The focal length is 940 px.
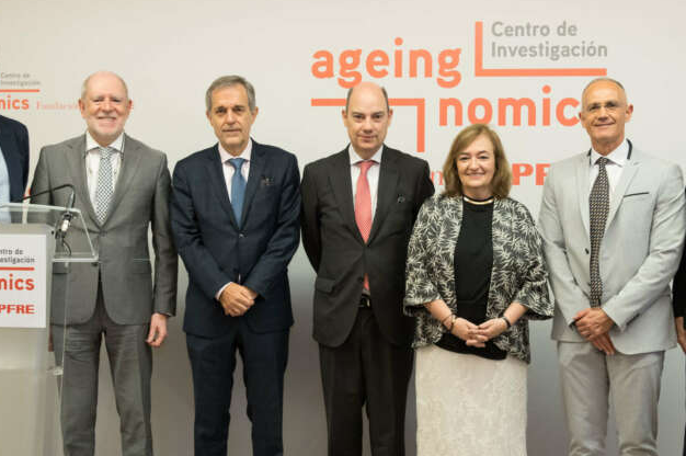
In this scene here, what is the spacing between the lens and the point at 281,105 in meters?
4.68

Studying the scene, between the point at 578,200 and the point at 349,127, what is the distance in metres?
0.98

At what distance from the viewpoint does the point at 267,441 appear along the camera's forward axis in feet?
12.8

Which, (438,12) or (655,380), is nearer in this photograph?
(655,380)

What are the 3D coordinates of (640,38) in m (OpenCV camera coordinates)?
(1.41, -0.89, 4.45)

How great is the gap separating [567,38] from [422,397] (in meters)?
1.95

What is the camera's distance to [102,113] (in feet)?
13.0

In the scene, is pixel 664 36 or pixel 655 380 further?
pixel 664 36

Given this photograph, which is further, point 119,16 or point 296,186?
point 119,16

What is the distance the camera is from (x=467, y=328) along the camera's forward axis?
3.44 meters

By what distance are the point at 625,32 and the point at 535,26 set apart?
1.39 ft

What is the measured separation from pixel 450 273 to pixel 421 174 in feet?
1.95

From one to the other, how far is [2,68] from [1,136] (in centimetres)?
112

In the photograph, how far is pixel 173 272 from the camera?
4.05 metres

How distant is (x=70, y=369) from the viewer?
395 cm

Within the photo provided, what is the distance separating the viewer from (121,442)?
14.6ft

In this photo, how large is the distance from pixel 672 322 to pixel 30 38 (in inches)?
132

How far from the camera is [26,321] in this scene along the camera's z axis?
2899mm

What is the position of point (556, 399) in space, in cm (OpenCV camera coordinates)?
(103, 83, 446)

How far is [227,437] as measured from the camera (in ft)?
13.6

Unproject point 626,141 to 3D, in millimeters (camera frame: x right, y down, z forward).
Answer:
(1117, -339, 3684)
